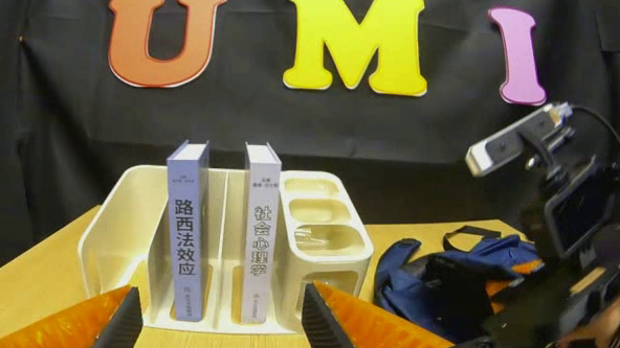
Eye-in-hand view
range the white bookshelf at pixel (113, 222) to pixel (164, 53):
49.4 cm.
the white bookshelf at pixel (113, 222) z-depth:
38.5 cm.
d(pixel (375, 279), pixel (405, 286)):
7.6 cm.
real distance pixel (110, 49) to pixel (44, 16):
25.6 cm.
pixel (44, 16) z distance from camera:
56.3 cm.
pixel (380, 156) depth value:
73.9 cm.
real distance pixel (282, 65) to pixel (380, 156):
31.8 cm.
